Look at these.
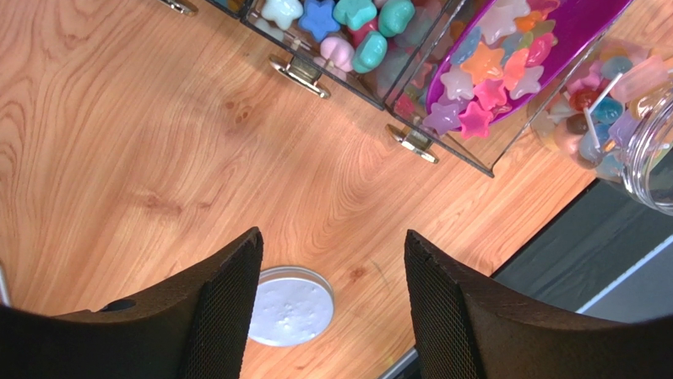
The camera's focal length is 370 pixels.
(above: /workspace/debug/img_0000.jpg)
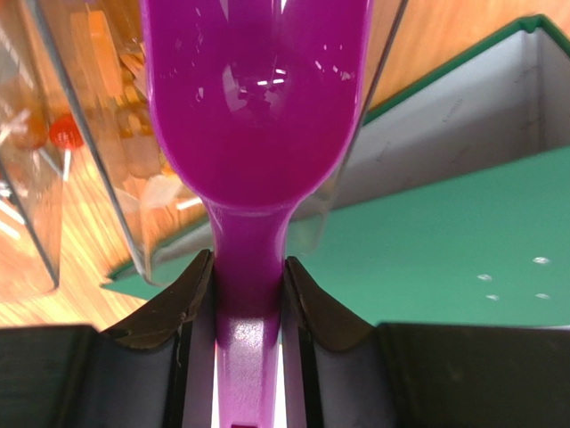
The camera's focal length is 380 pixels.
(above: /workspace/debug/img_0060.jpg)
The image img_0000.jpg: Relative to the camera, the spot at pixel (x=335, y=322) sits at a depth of 34.8 cm.
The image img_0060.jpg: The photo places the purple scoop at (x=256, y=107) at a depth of 9.9 cm.
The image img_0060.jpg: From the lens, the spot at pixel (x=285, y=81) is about 9.8 cm away.
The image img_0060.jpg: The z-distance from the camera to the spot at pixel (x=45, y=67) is 13.6 cm.
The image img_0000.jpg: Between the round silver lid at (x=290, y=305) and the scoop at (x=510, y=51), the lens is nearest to the scoop.
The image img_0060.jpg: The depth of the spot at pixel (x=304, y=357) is 6.8 cm.
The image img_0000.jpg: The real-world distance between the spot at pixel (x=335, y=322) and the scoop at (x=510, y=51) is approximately 27.1 cm.
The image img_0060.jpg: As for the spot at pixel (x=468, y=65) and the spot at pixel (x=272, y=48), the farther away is the spot at pixel (x=468, y=65).
